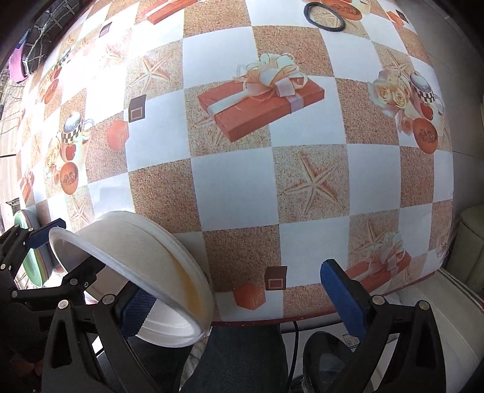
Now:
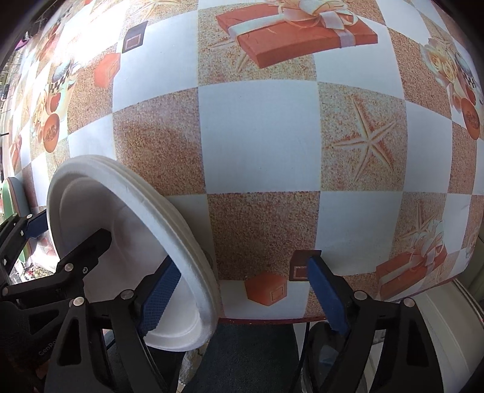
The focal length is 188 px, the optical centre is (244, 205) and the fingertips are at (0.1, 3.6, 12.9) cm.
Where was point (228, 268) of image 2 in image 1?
[219, 282]
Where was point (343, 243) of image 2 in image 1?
[304, 259]
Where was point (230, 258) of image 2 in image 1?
[221, 275]
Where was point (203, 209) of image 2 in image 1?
[200, 242]
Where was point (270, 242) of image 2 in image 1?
[248, 262]
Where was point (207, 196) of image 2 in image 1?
[202, 232]
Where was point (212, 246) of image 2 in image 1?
[208, 267]
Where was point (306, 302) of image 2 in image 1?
[282, 306]
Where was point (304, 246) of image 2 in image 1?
[273, 263]
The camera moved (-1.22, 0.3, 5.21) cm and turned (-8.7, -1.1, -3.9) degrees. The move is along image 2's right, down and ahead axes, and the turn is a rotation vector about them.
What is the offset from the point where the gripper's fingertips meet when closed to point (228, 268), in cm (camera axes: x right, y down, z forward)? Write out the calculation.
Match in image 1: (219, 282)
Lens distortion: too large to triangulate
Depth ≈ 12.8 cm
Right of the camera ≈ -1.1 cm
Down from the camera ≈ 4.5 cm
Offset = (right, down, depth) - fingertips = (-1.1, 4.5, 12.8) - (0.1, 3.6, 12.9) = (-1.2, 0.9, -0.1) cm
If I closed now, would that point be between the fingertips? yes
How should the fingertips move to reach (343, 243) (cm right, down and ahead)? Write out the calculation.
Match in image 1: (304, 259)
Lens distortion: too large to triangulate
Depth ≈ 11.0 cm
Right of the camera ≈ 6.5 cm
Down from the camera ≈ 2.5 cm
Offset = (right, down, depth) - fingertips = (6.5, 2.5, 11.0) - (0.1, 3.6, 12.9) = (6.4, -1.1, -1.9) cm
If I closed now, would that point be between the fingertips? no
